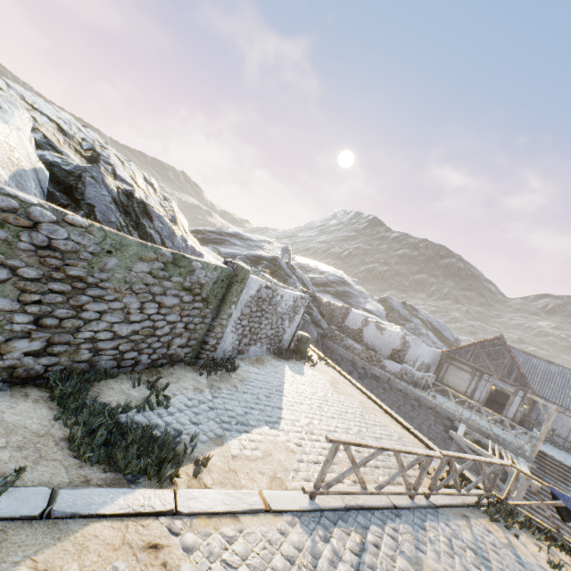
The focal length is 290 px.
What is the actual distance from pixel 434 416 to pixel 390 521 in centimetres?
1496

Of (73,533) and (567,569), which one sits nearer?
(73,533)

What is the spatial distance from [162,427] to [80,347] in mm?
2170

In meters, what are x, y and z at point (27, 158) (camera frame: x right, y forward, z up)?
(-5.86, 6.47, 2.88)

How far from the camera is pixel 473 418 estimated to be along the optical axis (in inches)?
720

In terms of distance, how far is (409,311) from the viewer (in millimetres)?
43344

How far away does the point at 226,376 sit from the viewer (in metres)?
8.55

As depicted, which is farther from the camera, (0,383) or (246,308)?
(246,308)

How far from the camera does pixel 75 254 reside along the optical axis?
4.73 meters

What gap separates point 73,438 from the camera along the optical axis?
4.24 meters

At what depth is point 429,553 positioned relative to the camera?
5.11 m

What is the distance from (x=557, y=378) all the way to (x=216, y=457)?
1208 inches

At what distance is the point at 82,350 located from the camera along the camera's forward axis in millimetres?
5441

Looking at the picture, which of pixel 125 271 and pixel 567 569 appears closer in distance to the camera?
pixel 125 271

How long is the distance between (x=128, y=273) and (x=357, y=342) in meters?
20.1

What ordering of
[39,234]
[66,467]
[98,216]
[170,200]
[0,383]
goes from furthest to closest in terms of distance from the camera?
1. [170,200]
2. [98,216]
3. [0,383]
4. [39,234]
5. [66,467]

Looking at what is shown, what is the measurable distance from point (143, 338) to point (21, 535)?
3920 millimetres

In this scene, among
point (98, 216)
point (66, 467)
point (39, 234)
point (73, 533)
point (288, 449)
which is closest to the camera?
point (73, 533)

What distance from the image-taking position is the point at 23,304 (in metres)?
4.40

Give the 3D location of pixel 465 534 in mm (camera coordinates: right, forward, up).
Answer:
(3842, 6102, -5329)

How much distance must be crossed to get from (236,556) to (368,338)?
20280mm

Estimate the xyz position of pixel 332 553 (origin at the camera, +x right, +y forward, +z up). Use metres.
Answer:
(0.70, 4.25, -3.99)

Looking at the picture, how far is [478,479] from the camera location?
7621 mm
